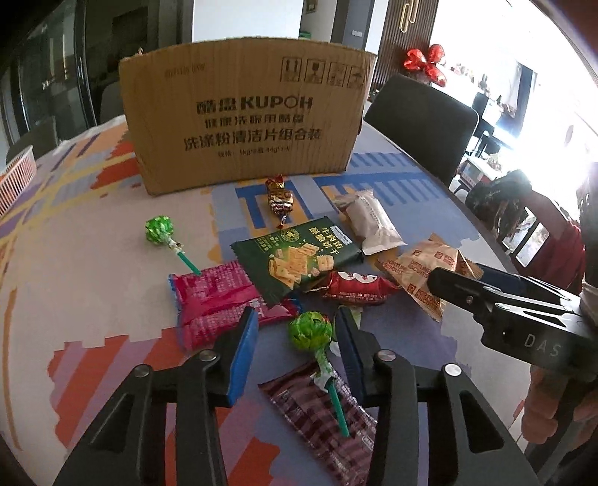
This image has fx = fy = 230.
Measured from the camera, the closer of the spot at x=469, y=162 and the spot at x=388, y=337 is the spot at x=388, y=337.
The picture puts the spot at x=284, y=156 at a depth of 22.2 cm.
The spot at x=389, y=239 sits 18.7 cm from the camera.
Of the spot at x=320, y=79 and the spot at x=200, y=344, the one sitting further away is the spot at x=320, y=79.
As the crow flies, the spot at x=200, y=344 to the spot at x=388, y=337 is 12.7 cm.
